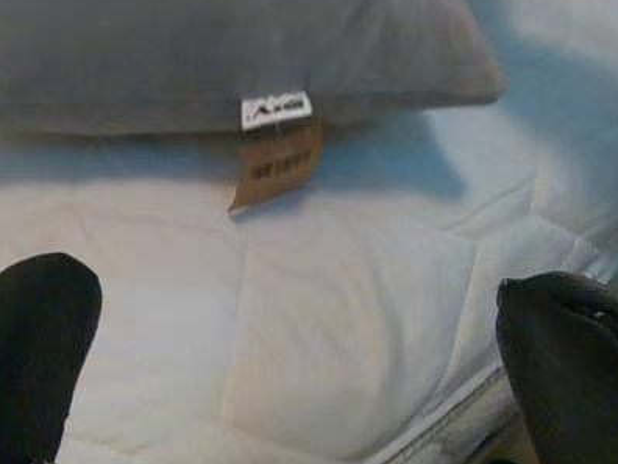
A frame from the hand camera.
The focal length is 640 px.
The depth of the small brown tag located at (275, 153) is 29 cm.
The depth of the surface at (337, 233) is 31 cm.
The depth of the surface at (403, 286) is 31 cm.
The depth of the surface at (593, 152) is 36 cm.
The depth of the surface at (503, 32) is 38 cm.
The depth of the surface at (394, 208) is 32 cm.
